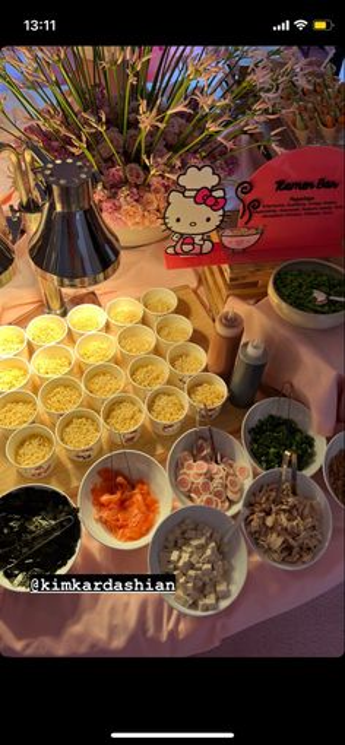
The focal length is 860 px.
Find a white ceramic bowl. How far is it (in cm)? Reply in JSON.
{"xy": [231, 552], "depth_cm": 162.4}
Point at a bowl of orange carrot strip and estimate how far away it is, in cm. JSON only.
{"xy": [124, 498], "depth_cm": 169.6}
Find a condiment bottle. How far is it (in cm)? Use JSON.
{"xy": [225, 344], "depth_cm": 178.8}
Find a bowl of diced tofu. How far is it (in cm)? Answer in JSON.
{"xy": [199, 560], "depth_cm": 159.9}
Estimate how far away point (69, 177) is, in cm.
142.2
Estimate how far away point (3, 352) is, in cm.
187.9
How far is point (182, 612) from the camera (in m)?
1.577
